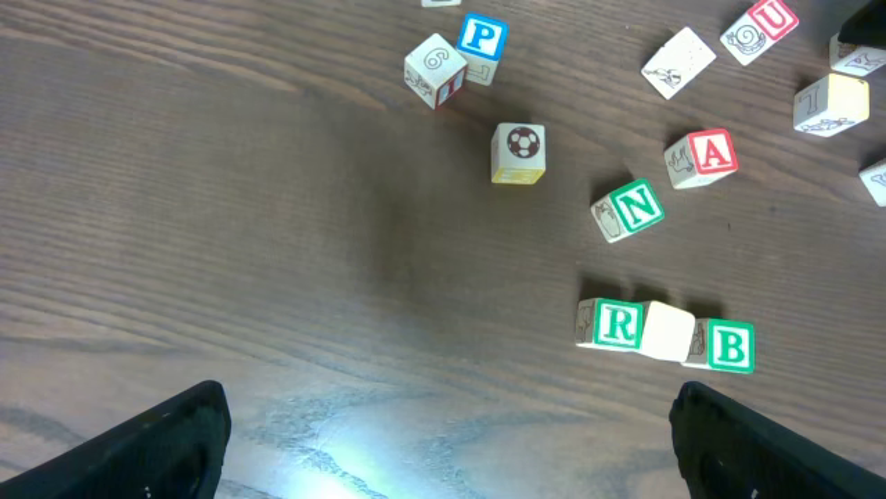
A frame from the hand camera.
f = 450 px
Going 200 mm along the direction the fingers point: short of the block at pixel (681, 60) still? yes
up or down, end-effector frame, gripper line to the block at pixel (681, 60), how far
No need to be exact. Jog 54 mm up.
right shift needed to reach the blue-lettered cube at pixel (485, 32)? yes
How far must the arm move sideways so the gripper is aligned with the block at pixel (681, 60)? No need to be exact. 162 mm to the right to line up with the block at pixel (681, 60).
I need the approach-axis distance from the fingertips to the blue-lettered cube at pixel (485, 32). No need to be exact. Approx. 258 mm.
